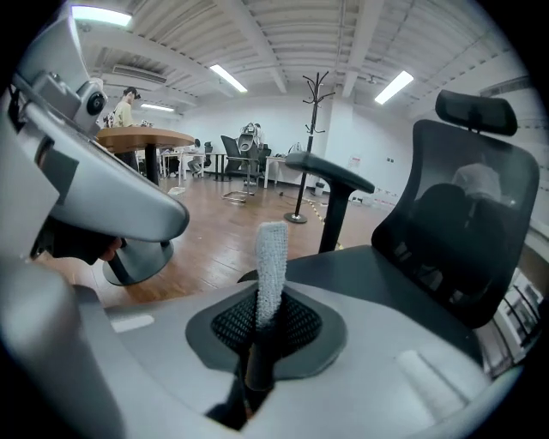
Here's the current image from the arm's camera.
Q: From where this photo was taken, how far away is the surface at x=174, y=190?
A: 220.5 cm.
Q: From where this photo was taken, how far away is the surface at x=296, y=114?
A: 287.2 cm.
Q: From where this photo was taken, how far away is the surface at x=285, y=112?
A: 292.6 cm.
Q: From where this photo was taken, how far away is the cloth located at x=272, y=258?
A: 9.0 cm.
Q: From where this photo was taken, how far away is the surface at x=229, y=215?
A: 150.6 cm.
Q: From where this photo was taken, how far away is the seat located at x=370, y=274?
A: 22.7 cm.
